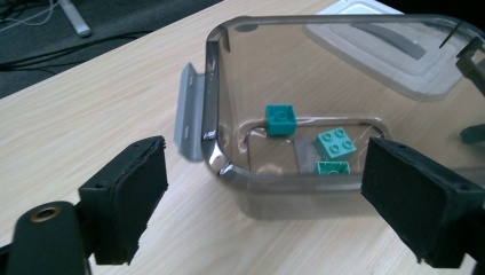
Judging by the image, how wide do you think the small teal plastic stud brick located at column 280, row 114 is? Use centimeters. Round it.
approximately 3 centimetres
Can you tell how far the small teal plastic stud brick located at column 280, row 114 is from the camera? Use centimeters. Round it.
approximately 30 centimetres
